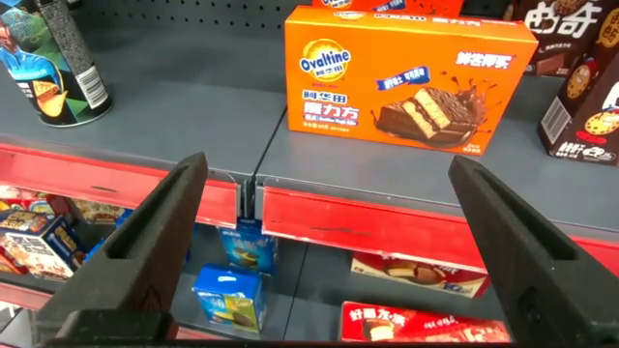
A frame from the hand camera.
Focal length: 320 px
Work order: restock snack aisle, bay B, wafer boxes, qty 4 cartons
- From the point at (487, 112), how far is the point at (230, 25) (centimetres)?
- 40.5 cm.
- Let me check the distance from the point at (340, 155) to the point at (312, 307). [centimetres]
- 39.6 cm.
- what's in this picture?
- Store shelves with red front rails hold boxed snacks, including an orange Ovaltine box, and a cylindrical can, with a black gripper in the foreground.
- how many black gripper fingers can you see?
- Two
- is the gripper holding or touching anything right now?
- No, the gripper is open and isn't holding anything.
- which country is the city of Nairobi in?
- Kenya
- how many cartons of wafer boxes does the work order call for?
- It calls for 4 cartons.
- how far apart the red price rail @ (388, 217) and the point at (267, 43)
[centimetres]
- 34.4 cm.
